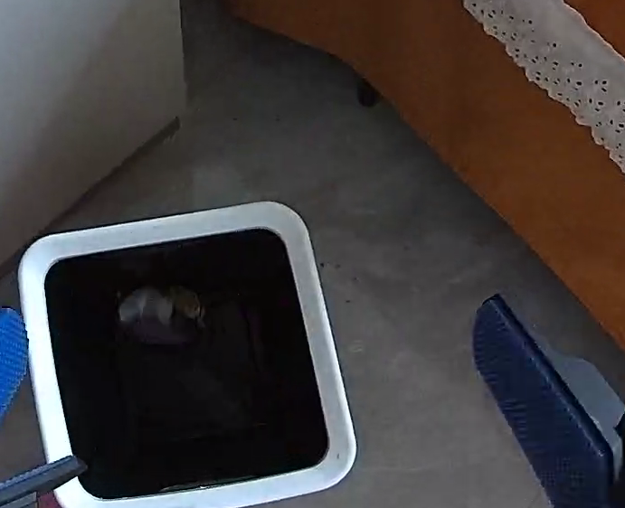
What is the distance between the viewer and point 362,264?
0.709 metres

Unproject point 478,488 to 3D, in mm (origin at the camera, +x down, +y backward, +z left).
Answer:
(318, -673, -224)

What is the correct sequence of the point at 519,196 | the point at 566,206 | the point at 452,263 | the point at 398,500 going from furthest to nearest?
the point at 452,263, the point at 398,500, the point at 519,196, the point at 566,206

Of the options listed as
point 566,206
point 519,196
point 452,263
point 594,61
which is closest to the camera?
point 594,61

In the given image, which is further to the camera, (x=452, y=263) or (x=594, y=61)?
(x=452, y=263)

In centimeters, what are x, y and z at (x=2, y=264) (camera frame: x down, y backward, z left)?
(2.5, -59.7, 37.0)

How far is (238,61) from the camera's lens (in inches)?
29.08

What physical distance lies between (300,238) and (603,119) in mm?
246

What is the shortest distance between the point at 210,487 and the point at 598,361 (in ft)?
2.035

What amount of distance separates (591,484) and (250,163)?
670 mm

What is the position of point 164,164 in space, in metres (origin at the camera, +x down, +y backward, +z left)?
(-0.113, -0.688, 0.190)

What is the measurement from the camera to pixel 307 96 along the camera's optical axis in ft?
2.447

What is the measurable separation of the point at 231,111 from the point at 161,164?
0.391ft

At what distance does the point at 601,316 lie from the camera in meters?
0.591

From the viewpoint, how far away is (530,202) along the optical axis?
0.555 m

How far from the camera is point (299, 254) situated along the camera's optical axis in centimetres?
39.0

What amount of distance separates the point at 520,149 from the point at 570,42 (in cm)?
17.6

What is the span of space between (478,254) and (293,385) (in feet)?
1.239

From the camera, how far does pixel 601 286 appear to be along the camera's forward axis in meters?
0.552

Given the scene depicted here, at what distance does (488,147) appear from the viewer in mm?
544

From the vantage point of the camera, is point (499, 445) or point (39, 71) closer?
point (39, 71)

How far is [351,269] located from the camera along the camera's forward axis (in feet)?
2.314
